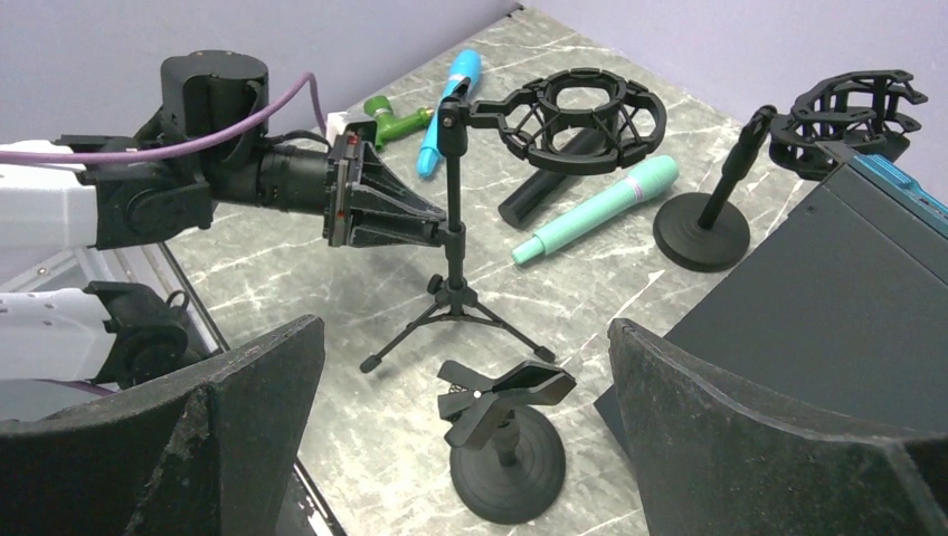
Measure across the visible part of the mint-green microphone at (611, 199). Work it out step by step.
Actual size: about 23.5 cm
Endpoints: (512, 255), (676, 164)
Size in the image = sqrt((676 - 512)^2 + (255 - 164)^2) = 188 px
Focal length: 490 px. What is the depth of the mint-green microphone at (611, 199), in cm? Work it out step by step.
Depth = focal length * actual size / size in the image = 490 * 23.5 / 188 = 61.2 cm
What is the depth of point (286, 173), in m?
0.40
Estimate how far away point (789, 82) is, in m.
0.60
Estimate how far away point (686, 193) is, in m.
0.60
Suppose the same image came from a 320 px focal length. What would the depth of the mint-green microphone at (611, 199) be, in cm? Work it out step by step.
Depth = focal length * actual size / size in the image = 320 * 23.5 / 188 = 40.0 cm
